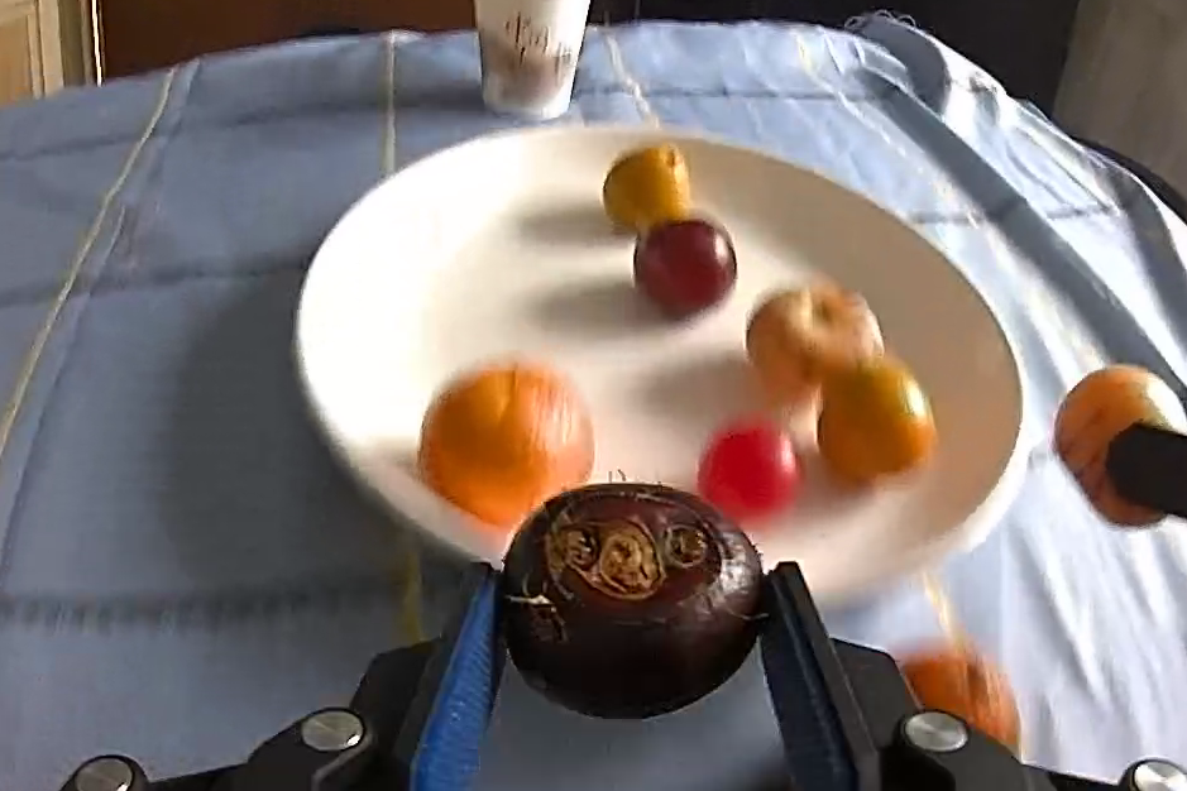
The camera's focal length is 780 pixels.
Were the wrist camera rolled upside down about its lens axis, would the small red fruit at (747, 466) show up to the left or right of the paper cup?
(A) left
(B) right
(A) left
To reach the small red fruit at (747, 466) starting at the paper cup, which would be the wrong way to move in the image, left or right?
(A) left
(B) right
(A) left
Suppose a depth-based mist overlay is applied to the picture. Which of the small red fruit at (747, 466) or the paper cup would be hidden more by the mist?
(A) the small red fruit
(B) the paper cup
(B) the paper cup
First claim: the paper cup is not nearer the camera than the orange at (507, 441). Second claim: the orange at (507, 441) is not nearer the camera than the paper cup. Which is accurate, the first claim or the second claim?
(A) the first claim
(B) the second claim
(A) the first claim
Sorting the small red fruit at (747, 466) and the paper cup by pixel row counted from the top, largest first, which ends up first in the list: the small red fruit at (747, 466) or the paper cup?
(A) the small red fruit
(B) the paper cup
(A) the small red fruit
Scanning upward from the bottom edge of the image, which of the orange at (507, 441) or the paper cup do you hit last?
(A) the paper cup
(B) the orange
(A) the paper cup
